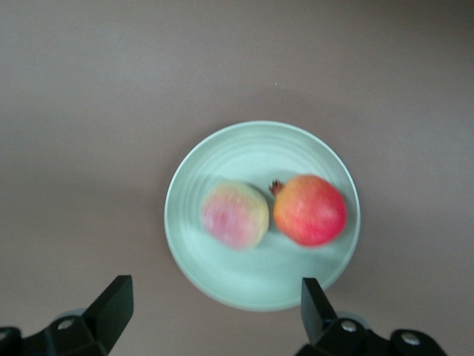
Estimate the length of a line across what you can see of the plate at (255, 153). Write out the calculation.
Real size ≈ 22.8 cm
Edges: (177, 264), (345, 167)
Size in pixels = √((345 − 177)² + (264 − 167)²) = 194 px
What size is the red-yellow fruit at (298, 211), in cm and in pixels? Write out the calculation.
Real size ≈ 7.3 cm
Edges: (273, 215), (345, 206)
Size in pixels = √((345 − 273)² + (215 − 206)²) = 73 px
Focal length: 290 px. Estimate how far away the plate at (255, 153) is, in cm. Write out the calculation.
Depth = focal length × real size ÷ size in pixels = 290 × 22.8 ÷ 194 = 34.1 cm
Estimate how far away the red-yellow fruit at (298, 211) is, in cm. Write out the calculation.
Depth = focal length × real size ÷ size in pixels = 290 × 7.3 ÷ 73 = 29.0 cm
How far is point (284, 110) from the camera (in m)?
0.334
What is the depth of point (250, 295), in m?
0.352
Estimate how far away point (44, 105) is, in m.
0.348
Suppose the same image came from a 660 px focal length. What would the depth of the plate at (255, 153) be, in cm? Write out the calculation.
Depth = focal length × real size ÷ size in pixels = 660 × 22.8 ÷ 194 = 77.6 cm
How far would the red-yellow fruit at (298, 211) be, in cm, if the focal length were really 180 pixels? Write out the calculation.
Depth = focal length × real size ÷ size in pixels = 180 × 7.3 ÷ 73 = 18.0 cm
